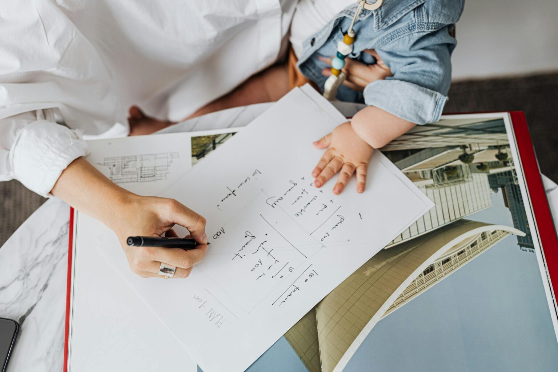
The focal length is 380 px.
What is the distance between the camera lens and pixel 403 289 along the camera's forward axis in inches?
19.0

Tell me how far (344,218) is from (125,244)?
0.93 ft

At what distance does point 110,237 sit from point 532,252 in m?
0.56

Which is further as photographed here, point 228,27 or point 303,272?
point 228,27

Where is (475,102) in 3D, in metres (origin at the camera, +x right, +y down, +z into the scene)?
(0.59, -0.25, 1.14)

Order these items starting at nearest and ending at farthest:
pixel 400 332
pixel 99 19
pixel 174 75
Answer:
pixel 400 332 < pixel 99 19 < pixel 174 75

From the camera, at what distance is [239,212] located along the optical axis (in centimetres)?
51

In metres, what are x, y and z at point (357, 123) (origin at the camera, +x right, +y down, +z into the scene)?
(0.11, -0.09, 0.54)

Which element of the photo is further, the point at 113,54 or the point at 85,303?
the point at 113,54

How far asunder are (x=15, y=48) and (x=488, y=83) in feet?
3.89

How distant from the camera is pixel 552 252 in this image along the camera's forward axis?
0.49 meters

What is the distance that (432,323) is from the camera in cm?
47

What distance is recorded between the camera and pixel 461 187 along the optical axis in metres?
0.54

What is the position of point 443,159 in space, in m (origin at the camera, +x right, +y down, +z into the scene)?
(0.24, -0.04, 0.56)

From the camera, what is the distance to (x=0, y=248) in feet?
1.72

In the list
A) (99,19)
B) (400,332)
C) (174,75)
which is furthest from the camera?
(174,75)

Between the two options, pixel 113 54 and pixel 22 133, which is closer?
pixel 22 133

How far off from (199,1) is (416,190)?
1.35 feet

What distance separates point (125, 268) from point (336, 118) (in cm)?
36

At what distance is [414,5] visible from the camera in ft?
1.68

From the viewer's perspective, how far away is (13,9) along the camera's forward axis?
1.48ft

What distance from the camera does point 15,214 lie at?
3.38 ft

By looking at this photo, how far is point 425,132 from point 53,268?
57 centimetres
